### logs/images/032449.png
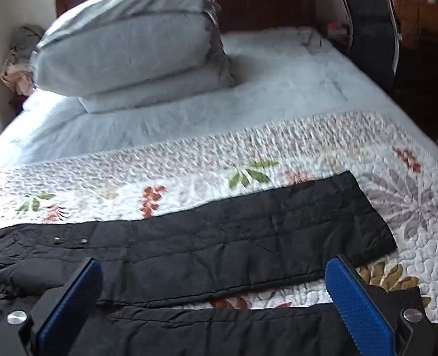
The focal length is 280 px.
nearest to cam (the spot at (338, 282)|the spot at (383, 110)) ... the spot at (338, 282)
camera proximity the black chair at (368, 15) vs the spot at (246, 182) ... the spot at (246, 182)
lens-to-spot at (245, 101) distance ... 85.0 cm
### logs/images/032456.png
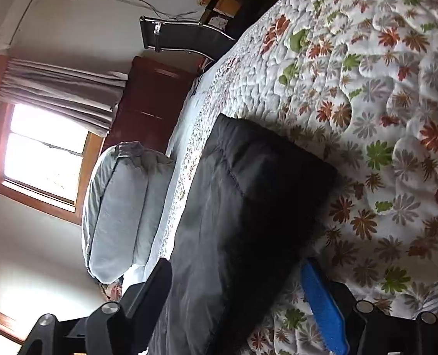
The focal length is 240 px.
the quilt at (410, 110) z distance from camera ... 7.7 cm
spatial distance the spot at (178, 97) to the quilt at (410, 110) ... 191.3 cm
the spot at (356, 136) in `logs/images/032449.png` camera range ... 61.2 cm
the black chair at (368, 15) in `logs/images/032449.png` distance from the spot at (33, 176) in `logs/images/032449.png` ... 150.9 cm
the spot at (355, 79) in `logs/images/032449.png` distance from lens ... 87.5 cm
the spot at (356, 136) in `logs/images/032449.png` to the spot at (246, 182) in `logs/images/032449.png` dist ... 30.2 cm
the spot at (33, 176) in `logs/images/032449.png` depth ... 74.1 cm
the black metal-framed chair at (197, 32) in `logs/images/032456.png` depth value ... 111.1 cm
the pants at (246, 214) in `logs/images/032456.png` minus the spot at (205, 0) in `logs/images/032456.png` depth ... -154.7 cm
